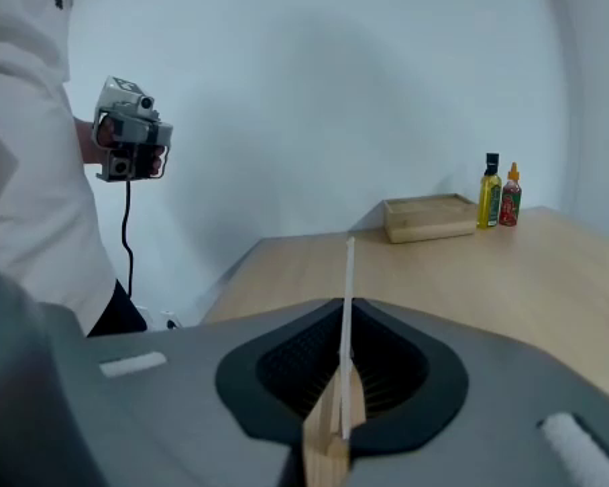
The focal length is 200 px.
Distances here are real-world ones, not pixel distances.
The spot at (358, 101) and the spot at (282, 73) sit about 218 mm from each other.
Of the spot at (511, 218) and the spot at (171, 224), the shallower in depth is the spot at (511, 218).
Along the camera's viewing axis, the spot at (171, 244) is 704 mm out.
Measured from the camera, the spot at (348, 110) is 435 mm away.
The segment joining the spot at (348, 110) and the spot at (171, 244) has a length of 736 mm.
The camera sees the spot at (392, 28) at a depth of 307 mm.
